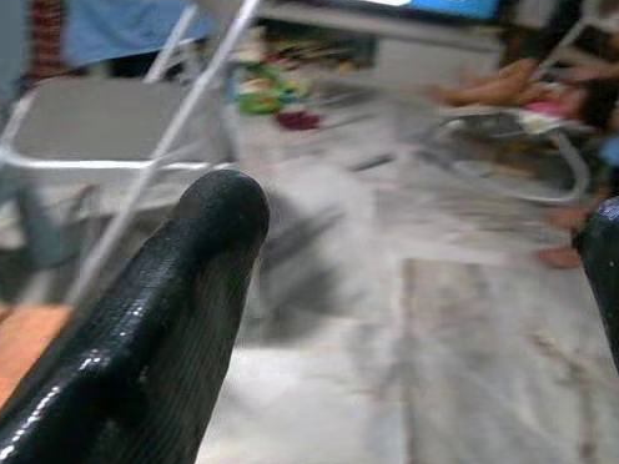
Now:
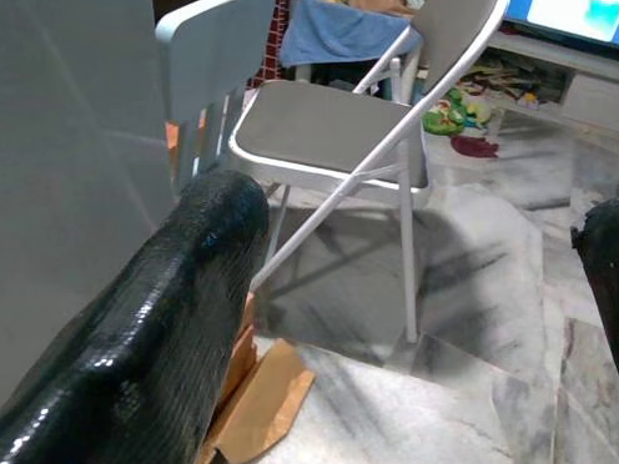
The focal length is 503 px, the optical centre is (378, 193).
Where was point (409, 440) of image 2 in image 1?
[270, 407]
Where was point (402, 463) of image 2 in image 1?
[268, 430]
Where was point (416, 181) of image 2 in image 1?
[223, 156]
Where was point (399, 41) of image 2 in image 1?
[187, 22]
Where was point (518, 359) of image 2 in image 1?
[365, 306]
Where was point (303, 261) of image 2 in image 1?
hidden
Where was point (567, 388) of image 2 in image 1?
[411, 320]
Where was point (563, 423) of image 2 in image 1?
[412, 350]
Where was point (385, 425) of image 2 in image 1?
[243, 400]
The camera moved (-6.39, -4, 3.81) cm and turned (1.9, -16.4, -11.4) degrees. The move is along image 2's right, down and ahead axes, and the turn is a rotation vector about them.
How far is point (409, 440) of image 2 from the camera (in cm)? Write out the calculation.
Same point in image 1: (270, 407)
Lens distortion: small
With the camera's turn undone = (270, 407) rotated by (-1.9, 16.4, 11.4) degrees = (373, 409)
Disparity in x = 373 - 409 = -36 px
Pixels from centre = 373 - 378 = -5 px
Depth = (focal length · move right - pixels from centre · move ahead) / disparity = (503 · (-6.39) - (-5) · 3.81) / (-36) = (-3214.17 - (-19.05)) / (-36) = -3195.12 / (-36) = 88.8 cm
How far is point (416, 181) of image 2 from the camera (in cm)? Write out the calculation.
Same point in image 1: (223, 156)
Lens distortion: small
With the camera's turn undone = (223, 156) rotated by (-1.9, 16.4, 11.4) degrees = (379, 159)
Disparity in x = 379 - 416 = -37 px
Pixels from centre = 379 - 378 = 1 px
Depth = (focal length · move right - pixels from centre · move ahead) / disparity = (503 · (-6.39) - 1 · 3.81) / (-37) = (-3214.17 - 3.81) / (-37) = -3217.98 / (-37) = 87.0 cm
